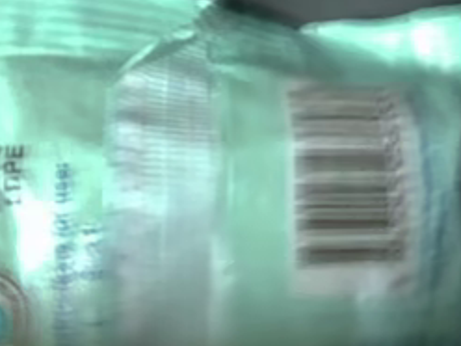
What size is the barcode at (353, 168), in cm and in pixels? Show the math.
Actual size ≈ 2.2 cm
Edge pixels: (353, 90), (353, 268)
Size in pixels = 268 - 90 = 178 px
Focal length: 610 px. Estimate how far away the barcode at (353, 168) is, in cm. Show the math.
Distance = focal length * actual size / size in pixels = 610 * 2.2 / 178 = 7.5 cm
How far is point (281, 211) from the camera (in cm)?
7.0
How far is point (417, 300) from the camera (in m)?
0.073
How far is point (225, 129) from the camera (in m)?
0.071
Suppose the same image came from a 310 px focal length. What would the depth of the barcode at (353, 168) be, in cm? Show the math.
Distance = focal length * actual size / size in pixels = 310 * 2.2 / 178 = 3.8 cm
